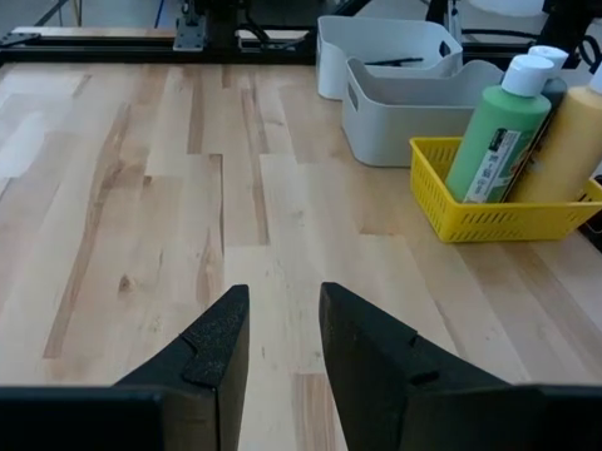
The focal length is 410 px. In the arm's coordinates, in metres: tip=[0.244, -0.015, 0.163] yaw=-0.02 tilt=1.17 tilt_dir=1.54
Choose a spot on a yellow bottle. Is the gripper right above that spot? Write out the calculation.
Yellow bottle: at (578, 132)
Spot straight below the gripper: below the picture
Gap right in the picture ~ 0.256 m
Gap up in the picture ~ 0.222 m
Picture right, in the arm's axes = (cos(yaw), sin(yaw)) = (cos(-0.02), sin(-0.02)) = (1.000, -0.020)
Picture up, in the arm's axes = (-sin(yaw), cos(yaw)) = (0.020, 1.000)
Move = gap right * picture right + gap up * picture up = 0.256 * (1.000, -0.020) + 0.222 * (0.020, 1.000) = (0.260, 0.217) m
New position = tip + move = (0.244, -0.015) + (0.260, 0.217) = (0.504, 0.202) m
Distance to move = sqrt(0.260**2 + 0.217**2) = 0.339 m
Lined up (within 0.02 m)? 0.339 >= 0.02, so no
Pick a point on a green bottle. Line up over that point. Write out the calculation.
Green bottle: at (496, 132)
Spot straight below the gripper: below the picture
Gap right in the picture ~ 0.185 m
Gap up in the picture ~ 0.216 m
Picture right, in the arm's axes = (cos(yaw), sin(yaw)) = (cos(-0.02), sin(-0.02)) = (1.000, -0.020)
Picture up, in the arm's axes = (-sin(yaw), cos(yaw)) = (0.020, 1.000)
Move = gap right * picture right + gap up * picture up = 0.185 * (1.000, -0.020) + 0.216 * (0.020, 1.000) = (0.189, 0.212) m
New position = tip + move = (0.244, -0.015) + (0.189, 0.212) = (0.433, 0.197) m
Distance to move = sqrt(0.189**2 + 0.212**2) = 0.284 m
Lined up before moving (within 0.02 m)? 0.284 >= 0.02, so no
